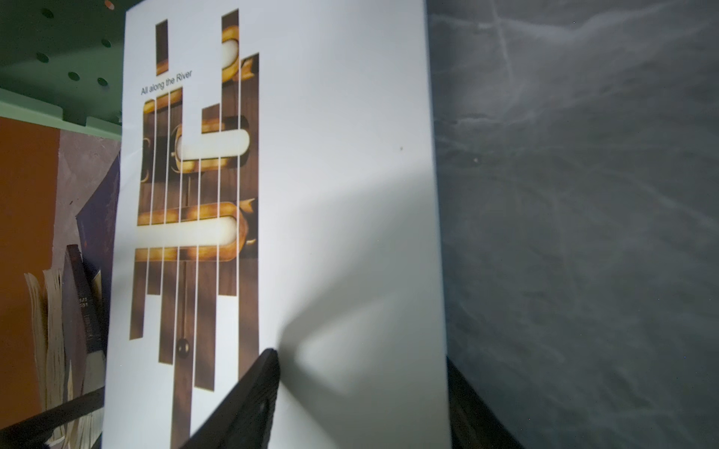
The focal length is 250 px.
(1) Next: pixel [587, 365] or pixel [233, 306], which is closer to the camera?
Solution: I'd say pixel [587, 365].
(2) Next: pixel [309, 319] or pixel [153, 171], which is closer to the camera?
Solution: I'd say pixel [309, 319].
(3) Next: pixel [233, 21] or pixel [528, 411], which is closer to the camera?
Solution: I'd say pixel [528, 411].
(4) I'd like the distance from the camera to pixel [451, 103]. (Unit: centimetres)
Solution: Maybe 10.2 centimeters.
